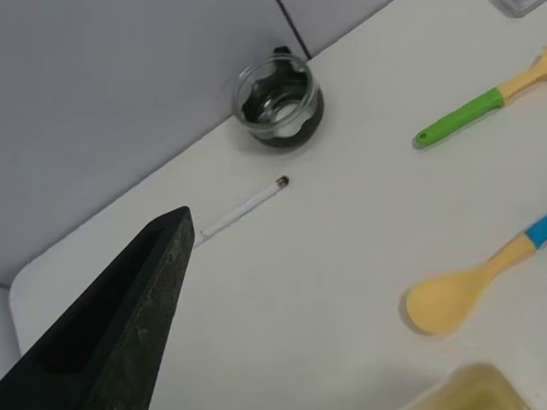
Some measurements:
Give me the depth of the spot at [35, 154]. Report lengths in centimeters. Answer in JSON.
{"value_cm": 46.8}
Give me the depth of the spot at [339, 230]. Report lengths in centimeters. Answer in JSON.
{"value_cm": 42.8}
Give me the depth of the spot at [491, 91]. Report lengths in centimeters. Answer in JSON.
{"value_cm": 40.0}
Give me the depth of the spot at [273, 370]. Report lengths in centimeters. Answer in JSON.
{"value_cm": 40.5}
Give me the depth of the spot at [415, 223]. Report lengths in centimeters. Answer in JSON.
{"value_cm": 40.0}
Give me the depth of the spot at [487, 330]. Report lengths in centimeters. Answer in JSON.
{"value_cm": 34.4}
